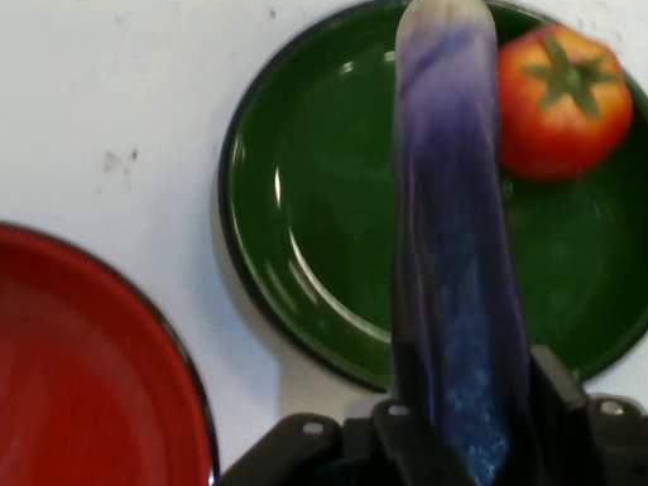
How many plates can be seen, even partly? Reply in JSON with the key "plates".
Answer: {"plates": 2}
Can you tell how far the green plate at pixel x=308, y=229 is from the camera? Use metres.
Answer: 0.383 m
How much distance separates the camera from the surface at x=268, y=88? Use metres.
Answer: 0.381 m
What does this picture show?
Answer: A black gripper holds a long purple eggplant over a green plate with a tomato on it, while a red plate sits to the left on a white surface.
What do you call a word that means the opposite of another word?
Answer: An antonym
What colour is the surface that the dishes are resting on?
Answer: The surface is white.
